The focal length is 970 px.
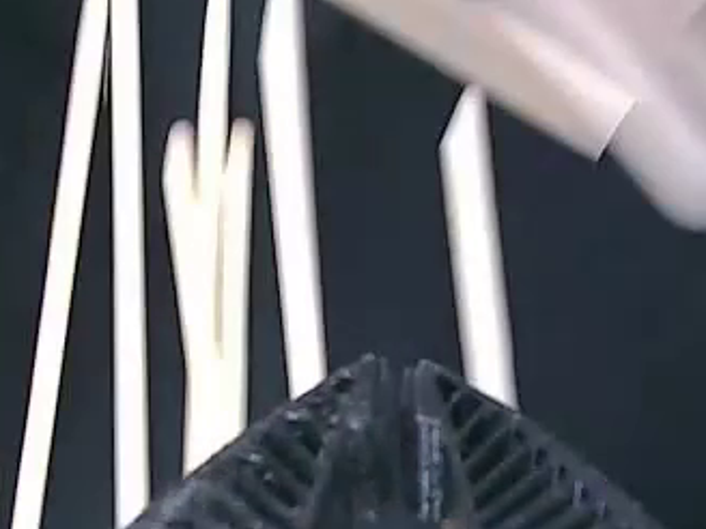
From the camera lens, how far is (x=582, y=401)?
9.52 inches

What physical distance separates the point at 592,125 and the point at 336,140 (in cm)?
6.6

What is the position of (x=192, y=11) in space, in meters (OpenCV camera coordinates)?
(-0.039, -0.062, 0.245)

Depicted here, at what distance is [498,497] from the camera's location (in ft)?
0.355

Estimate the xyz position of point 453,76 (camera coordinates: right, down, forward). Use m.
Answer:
(0.026, -0.048, 0.248)

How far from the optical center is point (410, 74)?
247mm

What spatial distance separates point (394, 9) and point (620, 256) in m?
0.086

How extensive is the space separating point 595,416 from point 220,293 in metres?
0.098

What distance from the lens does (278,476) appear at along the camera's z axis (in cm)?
11.0

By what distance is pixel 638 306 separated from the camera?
24.5cm

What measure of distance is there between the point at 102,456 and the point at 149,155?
0.072 meters

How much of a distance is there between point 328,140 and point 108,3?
0.062m

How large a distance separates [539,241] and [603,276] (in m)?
0.019

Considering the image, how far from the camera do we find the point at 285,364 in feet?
0.782

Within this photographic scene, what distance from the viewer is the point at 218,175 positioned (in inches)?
9.50

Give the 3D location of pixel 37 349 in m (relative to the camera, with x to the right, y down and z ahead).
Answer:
(-0.072, 0.020, 0.236)

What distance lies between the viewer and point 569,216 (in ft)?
0.808

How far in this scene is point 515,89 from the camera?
9.77 inches
